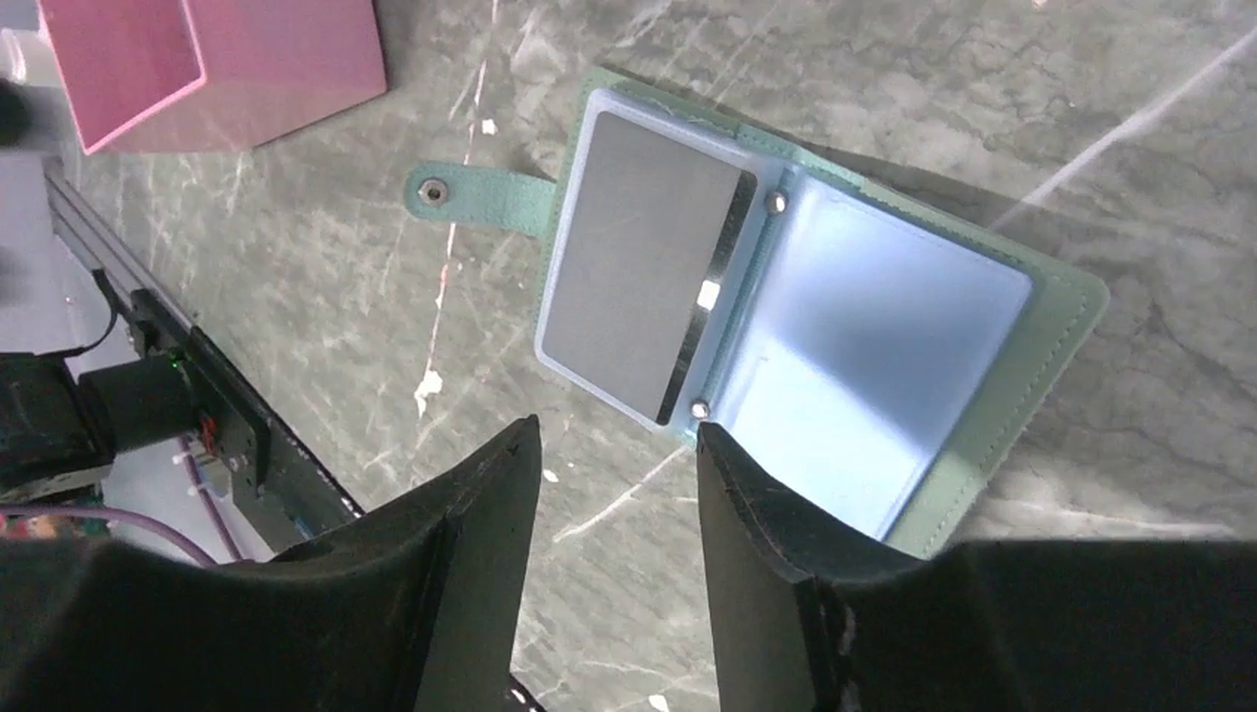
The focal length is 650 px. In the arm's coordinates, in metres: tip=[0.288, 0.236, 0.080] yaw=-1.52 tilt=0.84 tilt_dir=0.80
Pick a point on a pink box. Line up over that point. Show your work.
Pink box: at (150, 48)
Going straight down, the gripper lands at: (734, 372)
Gap right in the image: about -0.318 m
Gap up in the image: about 0.115 m
Image right, in the arm's axes = (cos(yaw), sin(yaw)) = (cos(-1.52), sin(-1.52)) = (0.051, -0.999)
Image up, in the arm's axes = (-sin(yaw), cos(yaw)) = (0.999, 0.051)
Move = gap right * image right + gap up * image up = -0.318 * (0.051, -0.999) + 0.115 * (0.999, 0.051) = (0.099, 0.324) m
Goal = tip + move = (0.288, 0.236) + (0.099, 0.324) = (0.387, 0.560) m
Length of the move = sqrt(0.099^2 + 0.324^2) = 0.339 m
Lined up before the move (within 0.02 m)? 0.339 >= 0.02, so no
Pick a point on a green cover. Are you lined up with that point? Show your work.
Green cover: at (1066, 303)
Going straight down, the gripper lands at: (734, 372)
Gap right in the image: about 0.079 m
Gap up in the image: about 0.032 m
Image right, in the arm's axes = (cos(yaw), sin(yaw)) = (cos(-1.52), sin(-1.52)) = (0.051, -0.999)
Image up, in the arm's axes = (-sin(yaw), cos(yaw)) = (0.999, 0.051)
Move = gap right * image right + gap up * image up = 0.079 * (0.051, -0.999) + 0.032 * (0.999, 0.051) = (0.036, -0.077) m
Goal = tip + move = (0.288, 0.236) + (0.036, -0.077) = (0.324, 0.159) m
Length of the move = sqrt(0.036^2 + (-0.077)^2) = 0.085 m
Lined up (within 0.02 m)? 0.085 >= 0.02, so no
